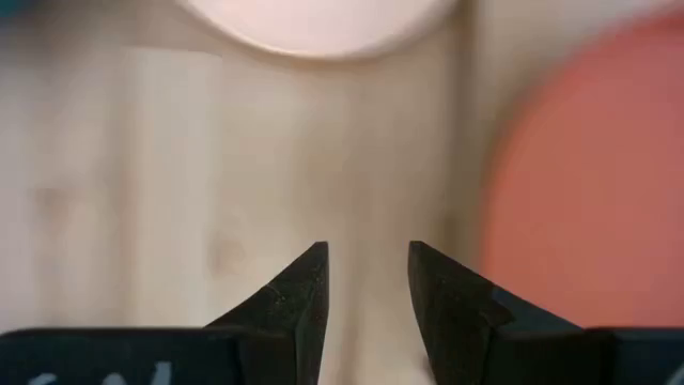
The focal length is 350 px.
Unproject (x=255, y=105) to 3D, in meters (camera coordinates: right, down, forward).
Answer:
(-0.047, -0.050, 0.192)

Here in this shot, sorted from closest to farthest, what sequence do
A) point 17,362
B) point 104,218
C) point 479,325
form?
point 17,362 < point 479,325 < point 104,218

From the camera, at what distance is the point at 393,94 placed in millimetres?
201

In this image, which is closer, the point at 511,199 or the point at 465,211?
the point at 511,199

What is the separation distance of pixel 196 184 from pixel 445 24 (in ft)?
0.56

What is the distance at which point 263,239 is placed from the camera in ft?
0.67

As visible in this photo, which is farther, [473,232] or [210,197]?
[473,232]

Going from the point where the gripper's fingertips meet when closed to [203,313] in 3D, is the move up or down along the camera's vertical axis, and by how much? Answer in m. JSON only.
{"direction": "down", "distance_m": 0.052}

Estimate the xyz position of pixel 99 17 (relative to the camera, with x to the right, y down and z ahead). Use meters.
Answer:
(-0.123, -0.091, 0.176)

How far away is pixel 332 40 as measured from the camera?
0.629 feet

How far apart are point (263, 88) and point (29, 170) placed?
131mm

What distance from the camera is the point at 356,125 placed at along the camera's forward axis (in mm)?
201

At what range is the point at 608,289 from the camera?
208mm

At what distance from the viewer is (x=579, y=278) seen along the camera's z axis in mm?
204

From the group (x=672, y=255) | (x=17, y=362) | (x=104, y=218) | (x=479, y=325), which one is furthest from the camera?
(x=672, y=255)

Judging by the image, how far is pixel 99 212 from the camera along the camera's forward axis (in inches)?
7.47

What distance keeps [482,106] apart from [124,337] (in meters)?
0.21

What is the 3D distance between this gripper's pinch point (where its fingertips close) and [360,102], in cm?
11.5

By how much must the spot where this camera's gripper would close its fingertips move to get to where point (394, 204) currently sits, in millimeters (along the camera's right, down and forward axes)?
(23, -13, 101)

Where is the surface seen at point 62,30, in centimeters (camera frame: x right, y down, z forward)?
(-14.2, -8.4, 17.5)

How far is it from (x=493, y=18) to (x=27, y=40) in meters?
0.25

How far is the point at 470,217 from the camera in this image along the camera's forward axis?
8.59 inches

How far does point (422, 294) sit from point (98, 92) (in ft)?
0.63

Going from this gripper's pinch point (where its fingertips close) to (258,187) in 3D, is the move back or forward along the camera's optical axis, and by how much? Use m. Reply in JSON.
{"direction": "forward", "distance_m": 0.090}

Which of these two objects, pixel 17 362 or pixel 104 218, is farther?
pixel 104 218

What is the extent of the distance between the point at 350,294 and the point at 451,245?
7.1 centimetres

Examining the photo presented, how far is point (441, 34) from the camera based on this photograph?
0.652 ft
